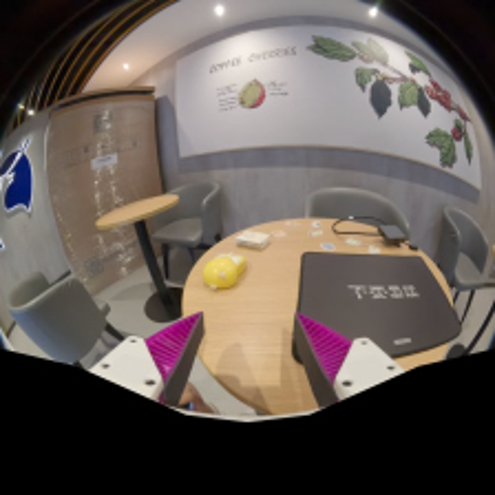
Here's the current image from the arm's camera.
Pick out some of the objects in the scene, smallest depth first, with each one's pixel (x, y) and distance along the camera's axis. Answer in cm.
- small round wooden table: [246, 345], 20.5 cm
- black laptop: [396, 303], 21.5 cm
- yellow lemon toy: [224, 272], 30.1 cm
- black power adapter: [394, 235], 36.1 cm
- gray chair: [325, 202], 105.4 cm
- small round wooden table: [164, 306], 138.3 cm
- gray chair: [193, 224], 168.2 cm

